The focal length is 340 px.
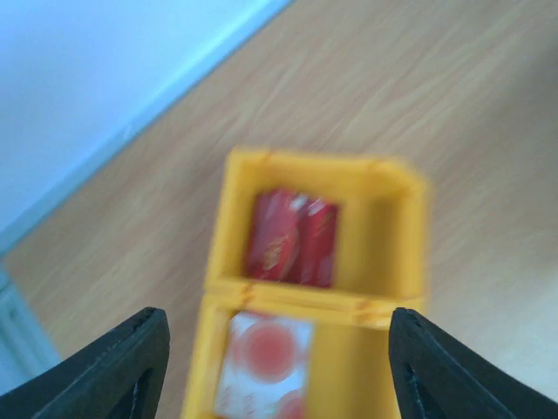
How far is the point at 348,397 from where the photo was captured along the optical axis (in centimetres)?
30.5

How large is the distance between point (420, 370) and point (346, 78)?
372 mm

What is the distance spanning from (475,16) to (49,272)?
0.568m

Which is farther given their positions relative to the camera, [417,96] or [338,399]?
[417,96]

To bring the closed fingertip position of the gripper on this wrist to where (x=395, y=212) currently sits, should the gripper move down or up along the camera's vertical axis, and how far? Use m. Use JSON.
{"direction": "up", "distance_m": 0.029}

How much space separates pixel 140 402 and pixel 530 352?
0.350 meters

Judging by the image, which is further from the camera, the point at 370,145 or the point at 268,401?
the point at 370,145

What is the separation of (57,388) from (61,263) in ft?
1.245

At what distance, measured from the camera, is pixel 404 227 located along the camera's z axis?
0.977ft

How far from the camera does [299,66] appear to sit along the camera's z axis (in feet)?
1.328

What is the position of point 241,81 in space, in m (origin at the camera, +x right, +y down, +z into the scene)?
(-0.042, -0.150, 0.409)

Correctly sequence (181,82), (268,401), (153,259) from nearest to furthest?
(268,401) < (153,259) < (181,82)

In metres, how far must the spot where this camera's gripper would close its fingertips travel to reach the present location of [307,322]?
0.228

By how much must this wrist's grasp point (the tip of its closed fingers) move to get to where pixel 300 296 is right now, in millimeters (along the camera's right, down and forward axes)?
(18, 34, 166)

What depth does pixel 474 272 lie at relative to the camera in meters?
0.324

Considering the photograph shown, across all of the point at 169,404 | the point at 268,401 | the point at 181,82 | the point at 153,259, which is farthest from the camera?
the point at 181,82

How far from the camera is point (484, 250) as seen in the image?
0.328 meters

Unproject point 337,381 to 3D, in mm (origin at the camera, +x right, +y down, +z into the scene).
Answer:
(56, 158, 309)

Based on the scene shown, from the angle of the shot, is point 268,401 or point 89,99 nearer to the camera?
point 268,401

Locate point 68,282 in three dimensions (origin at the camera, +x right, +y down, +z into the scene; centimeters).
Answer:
(-22.7, 8.2, 37.0)

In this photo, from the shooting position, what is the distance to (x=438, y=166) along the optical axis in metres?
0.354

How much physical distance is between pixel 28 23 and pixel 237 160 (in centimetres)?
19.1

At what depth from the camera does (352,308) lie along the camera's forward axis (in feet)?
0.833

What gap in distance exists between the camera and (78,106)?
0.343 metres

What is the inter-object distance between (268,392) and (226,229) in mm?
147

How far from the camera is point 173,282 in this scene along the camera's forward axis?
0.355 m

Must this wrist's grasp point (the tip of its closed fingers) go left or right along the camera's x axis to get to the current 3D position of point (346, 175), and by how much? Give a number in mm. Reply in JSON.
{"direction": "right", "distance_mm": 60}
